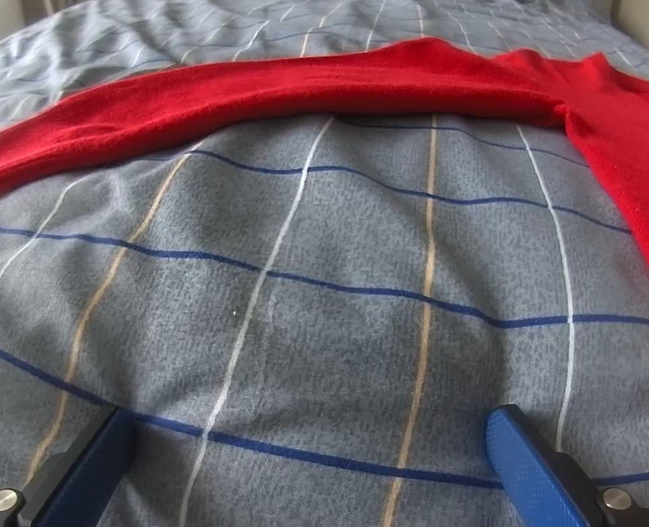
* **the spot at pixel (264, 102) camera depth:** 17.6 cm
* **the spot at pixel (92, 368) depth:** 9.5 cm
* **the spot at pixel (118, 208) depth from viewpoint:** 14.1 cm
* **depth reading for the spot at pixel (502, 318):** 10.9 cm
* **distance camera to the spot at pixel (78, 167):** 16.4 cm
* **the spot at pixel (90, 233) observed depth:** 13.1 cm
